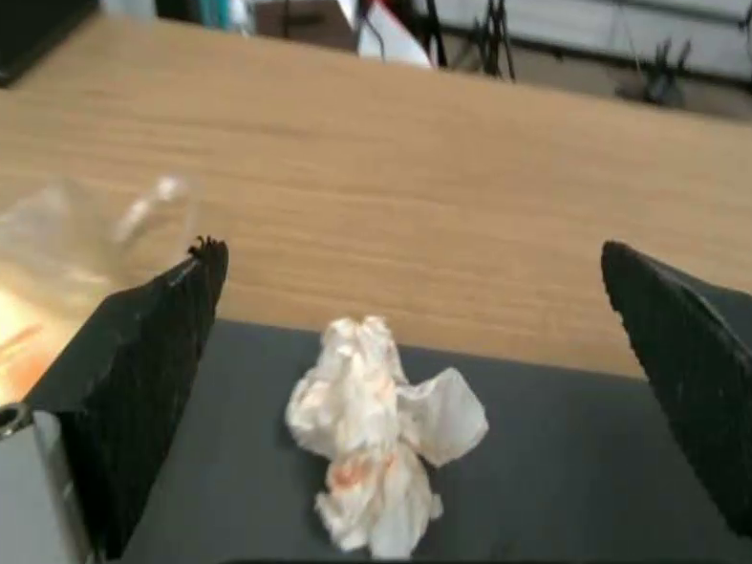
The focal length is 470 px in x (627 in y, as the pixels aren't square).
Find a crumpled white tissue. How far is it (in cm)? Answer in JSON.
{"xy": [384, 433], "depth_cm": 15.5}
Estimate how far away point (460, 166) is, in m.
0.308
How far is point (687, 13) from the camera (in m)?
2.470
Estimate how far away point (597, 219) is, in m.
0.290
